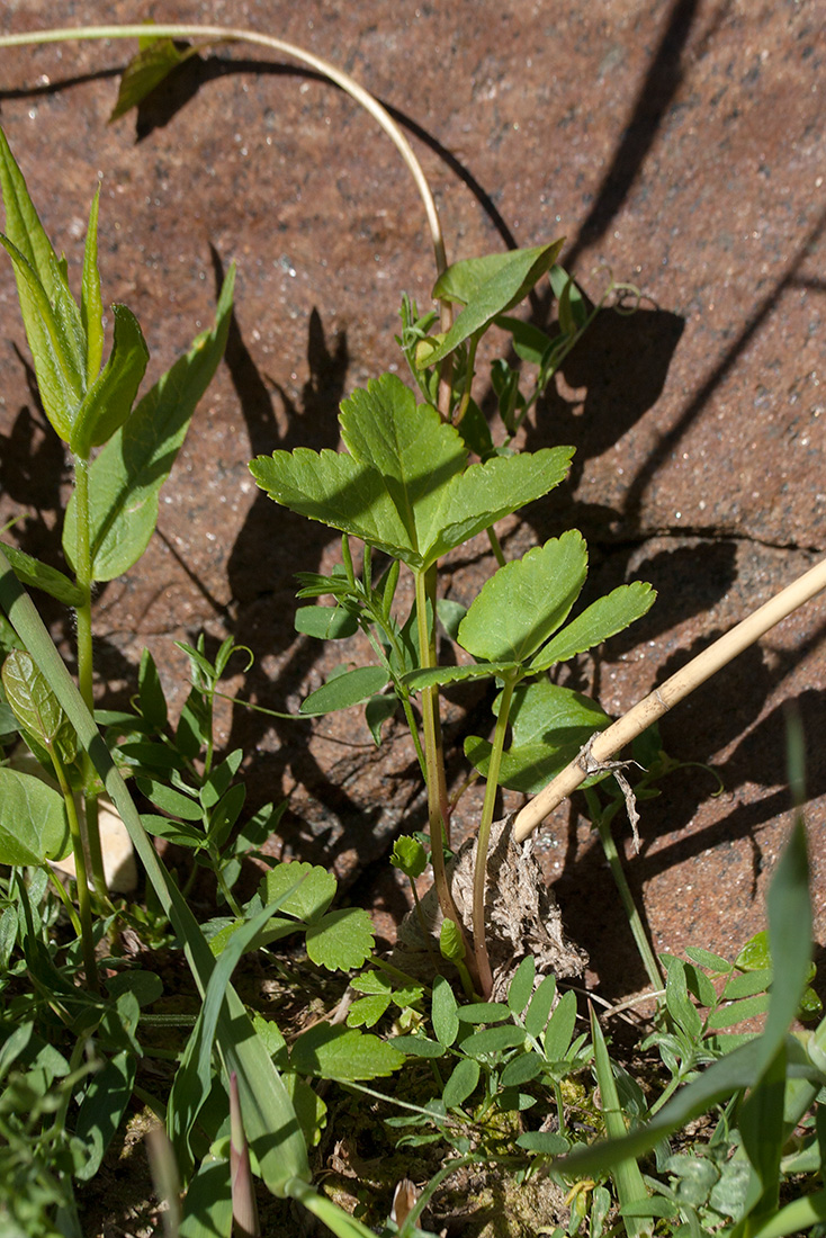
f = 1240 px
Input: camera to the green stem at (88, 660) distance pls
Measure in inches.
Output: 12.8
